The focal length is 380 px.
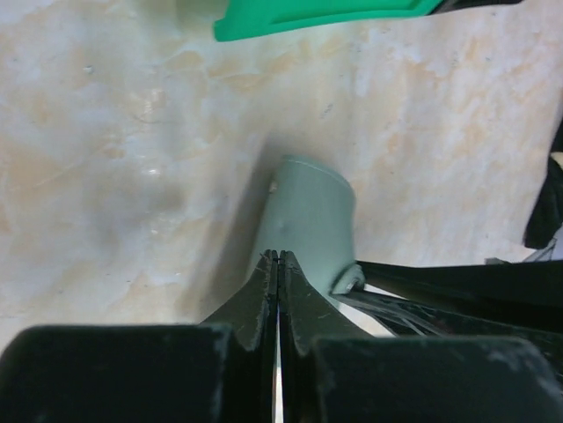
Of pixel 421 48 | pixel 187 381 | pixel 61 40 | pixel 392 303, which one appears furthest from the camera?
pixel 421 48

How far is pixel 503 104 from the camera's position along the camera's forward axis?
1.200 feet

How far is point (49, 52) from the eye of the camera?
0.386 feet

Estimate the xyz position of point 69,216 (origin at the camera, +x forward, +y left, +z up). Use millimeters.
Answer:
(136, 77, -2)

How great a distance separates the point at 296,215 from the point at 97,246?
84 mm

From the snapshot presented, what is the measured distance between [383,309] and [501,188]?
327 mm

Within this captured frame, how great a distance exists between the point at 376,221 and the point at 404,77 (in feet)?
0.32

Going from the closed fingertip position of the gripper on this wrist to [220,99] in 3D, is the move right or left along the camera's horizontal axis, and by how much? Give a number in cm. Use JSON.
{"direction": "left", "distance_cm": 2.5}

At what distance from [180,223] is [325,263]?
0.07 metres

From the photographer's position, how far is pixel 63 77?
0.12 meters

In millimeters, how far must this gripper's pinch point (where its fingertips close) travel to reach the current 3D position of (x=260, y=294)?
51

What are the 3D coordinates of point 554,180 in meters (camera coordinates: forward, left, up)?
(0.535, -0.386, 0.044)

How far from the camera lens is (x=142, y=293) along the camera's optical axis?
165 millimetres

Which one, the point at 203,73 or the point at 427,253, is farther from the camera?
the point at 427,253

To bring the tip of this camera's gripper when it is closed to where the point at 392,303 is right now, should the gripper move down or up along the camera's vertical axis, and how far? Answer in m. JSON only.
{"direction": "down", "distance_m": 0.025}

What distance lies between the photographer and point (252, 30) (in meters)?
0.12

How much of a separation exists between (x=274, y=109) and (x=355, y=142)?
0.07 metres

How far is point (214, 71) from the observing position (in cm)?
15.7

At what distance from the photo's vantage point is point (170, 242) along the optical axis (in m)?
0.17

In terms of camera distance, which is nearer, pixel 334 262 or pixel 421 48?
pixel 334 262

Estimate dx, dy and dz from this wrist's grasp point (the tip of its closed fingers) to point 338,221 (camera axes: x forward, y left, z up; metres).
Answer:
(0.039, -0.029, 0.014)

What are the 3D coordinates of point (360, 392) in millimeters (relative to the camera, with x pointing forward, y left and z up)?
(30, -6, -15)

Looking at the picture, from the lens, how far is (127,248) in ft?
0.51

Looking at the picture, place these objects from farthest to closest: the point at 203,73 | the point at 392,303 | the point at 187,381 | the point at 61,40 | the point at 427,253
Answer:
the point at 427,253, the point at 392,303, the point at 203,73, the point at 61,40, the point at 187,381

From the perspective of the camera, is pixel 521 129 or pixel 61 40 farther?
pixel 521 129

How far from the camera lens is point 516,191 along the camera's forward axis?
0.48 metres

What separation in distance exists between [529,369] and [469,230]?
412 mm
